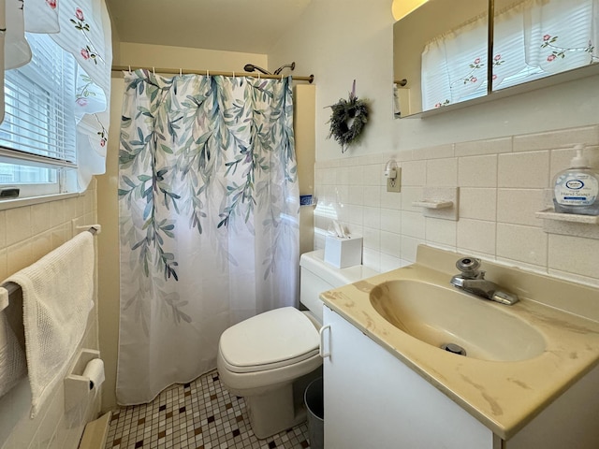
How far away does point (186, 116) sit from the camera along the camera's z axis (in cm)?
153

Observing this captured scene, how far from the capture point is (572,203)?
25.7 inches

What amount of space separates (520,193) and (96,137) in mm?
1497

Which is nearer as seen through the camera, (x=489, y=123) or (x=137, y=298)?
(x=489, y=123)

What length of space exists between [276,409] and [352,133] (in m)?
1.41

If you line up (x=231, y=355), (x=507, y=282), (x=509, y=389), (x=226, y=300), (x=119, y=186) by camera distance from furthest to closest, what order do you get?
(x=226, y=300) > (x=119, y=186) > (x=231, y=355) > (x=507, y=282) > (x=509, y=389)

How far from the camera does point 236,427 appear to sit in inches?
54.2

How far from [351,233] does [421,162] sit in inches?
20.6

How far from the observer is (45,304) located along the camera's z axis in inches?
23.2

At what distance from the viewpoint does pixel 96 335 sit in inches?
56.5

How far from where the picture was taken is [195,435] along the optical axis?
4.37 ft

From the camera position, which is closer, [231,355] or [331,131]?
[231,355]

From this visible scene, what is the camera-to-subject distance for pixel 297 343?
1218mm

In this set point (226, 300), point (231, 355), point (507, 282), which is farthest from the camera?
point (226, 300)

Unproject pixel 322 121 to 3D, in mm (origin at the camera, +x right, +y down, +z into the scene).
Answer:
(143, -644, 1697)

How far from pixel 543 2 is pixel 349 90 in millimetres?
826

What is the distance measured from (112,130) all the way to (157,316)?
1.04 metres

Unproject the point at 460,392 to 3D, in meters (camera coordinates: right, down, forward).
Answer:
(0.28, 0.29, 0.48)

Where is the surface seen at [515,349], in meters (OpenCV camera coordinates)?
(0.55, 0.32, 0.70)

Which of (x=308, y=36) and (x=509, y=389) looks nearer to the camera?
(x=509, y=389)

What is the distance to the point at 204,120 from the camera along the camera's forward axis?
1571mm

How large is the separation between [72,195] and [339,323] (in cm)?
107

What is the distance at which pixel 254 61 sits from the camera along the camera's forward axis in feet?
7.92
